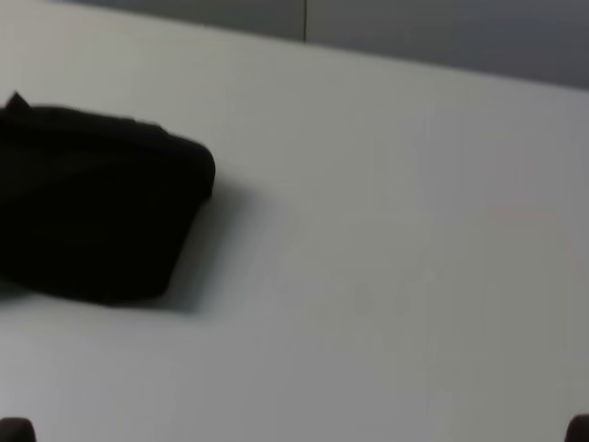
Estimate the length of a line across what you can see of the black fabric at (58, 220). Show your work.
True size ≈ 13.4 cm
Endpoints: (49, 292), (74, 110)
Size in pixels = sqrt((74 - 49)^2 + (292 - 110)^2) = 184 px
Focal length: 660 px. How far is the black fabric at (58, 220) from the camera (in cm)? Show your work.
Distance = focal length * true size / size in pixels = 660 * 13.4 / 184 = 48.1 cm
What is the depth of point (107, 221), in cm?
46.3
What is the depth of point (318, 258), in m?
0.466
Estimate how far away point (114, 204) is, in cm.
46.4
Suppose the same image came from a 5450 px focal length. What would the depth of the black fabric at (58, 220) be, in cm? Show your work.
Distance = focal length * true size / size in pixels = 5450 * 13.4 / 184 = 396.9 cm
